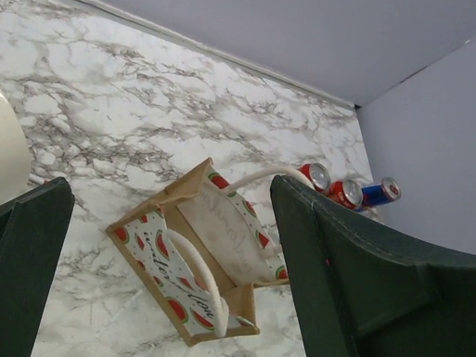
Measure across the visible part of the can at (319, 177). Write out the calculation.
Real size ≈ 6.2 cm
Edge pixels: (307, 163), (328, 188)
Apparent size = √((328 - 307)² + (188 - 163)²) = 33 px
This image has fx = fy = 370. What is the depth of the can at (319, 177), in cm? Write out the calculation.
Distance = focal length · real size / apparent size = 370 · 6.2 / 33 = 69.5 cm
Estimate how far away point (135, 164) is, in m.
0.645
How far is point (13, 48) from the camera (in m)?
0.630
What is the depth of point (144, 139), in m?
0.677
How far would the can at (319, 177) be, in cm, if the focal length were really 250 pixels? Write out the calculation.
Distance = focal length · real size / apparent size = 250 · 6.2 / 33 = 47.0 cm
